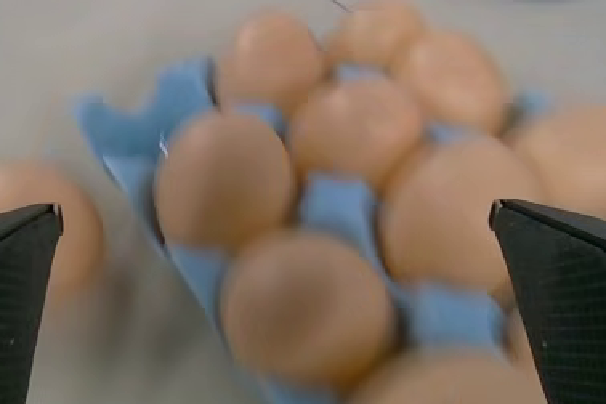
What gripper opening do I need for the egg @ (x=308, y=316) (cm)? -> Approx. 4.2 cm
